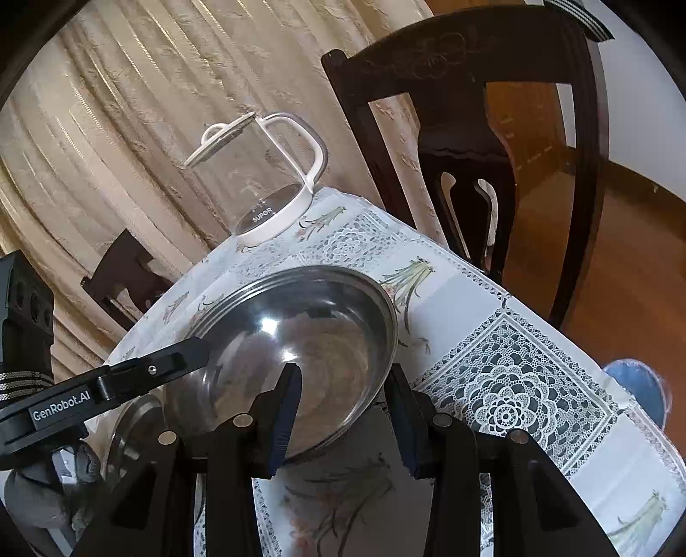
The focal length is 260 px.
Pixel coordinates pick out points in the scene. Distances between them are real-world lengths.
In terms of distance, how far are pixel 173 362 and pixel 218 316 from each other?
2.46 inches

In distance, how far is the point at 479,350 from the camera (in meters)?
0.138

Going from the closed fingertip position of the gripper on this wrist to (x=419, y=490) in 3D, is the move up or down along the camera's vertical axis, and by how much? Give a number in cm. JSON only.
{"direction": "down", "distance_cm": 5.8}

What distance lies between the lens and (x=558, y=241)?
93.1 centimetres

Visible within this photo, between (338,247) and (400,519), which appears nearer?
(400,519)

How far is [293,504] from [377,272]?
0.620ft

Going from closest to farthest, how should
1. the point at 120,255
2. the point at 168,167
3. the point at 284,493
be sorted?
the point at 284,493 → the point at 168,167 → the point at 120,255

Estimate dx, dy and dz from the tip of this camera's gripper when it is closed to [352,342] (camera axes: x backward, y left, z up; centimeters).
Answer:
(-3.4, -0.4, 1.1)

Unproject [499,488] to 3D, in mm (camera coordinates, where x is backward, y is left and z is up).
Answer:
(-55, -47, -56)

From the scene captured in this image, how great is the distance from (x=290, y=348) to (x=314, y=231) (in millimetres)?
189

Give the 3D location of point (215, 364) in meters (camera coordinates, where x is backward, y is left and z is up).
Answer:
(-0.170, 0.093, -0.046)

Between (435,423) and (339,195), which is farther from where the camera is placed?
(339,195)

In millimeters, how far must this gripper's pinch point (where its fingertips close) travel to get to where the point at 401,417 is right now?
45

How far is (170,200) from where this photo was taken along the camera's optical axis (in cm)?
53.7

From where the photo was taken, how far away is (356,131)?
1.252ft

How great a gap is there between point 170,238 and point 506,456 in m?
0.753

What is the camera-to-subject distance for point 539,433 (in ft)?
0.300

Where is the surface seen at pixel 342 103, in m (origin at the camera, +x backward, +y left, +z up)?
(-0.351, 0.004, 0.332)

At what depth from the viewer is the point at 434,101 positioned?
0.248m

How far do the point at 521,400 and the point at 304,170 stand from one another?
43.4 centimetres

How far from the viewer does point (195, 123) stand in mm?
525

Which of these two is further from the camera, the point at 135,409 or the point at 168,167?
the point at 168,167

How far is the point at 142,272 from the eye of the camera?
2.168ft

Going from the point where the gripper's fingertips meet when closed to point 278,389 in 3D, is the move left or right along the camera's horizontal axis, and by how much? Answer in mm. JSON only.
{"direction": "left", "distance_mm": 27}

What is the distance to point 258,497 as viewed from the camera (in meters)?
0.133

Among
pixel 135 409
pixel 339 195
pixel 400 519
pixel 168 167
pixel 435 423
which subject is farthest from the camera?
pixel 168 167

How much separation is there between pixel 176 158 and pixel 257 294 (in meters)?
0.602
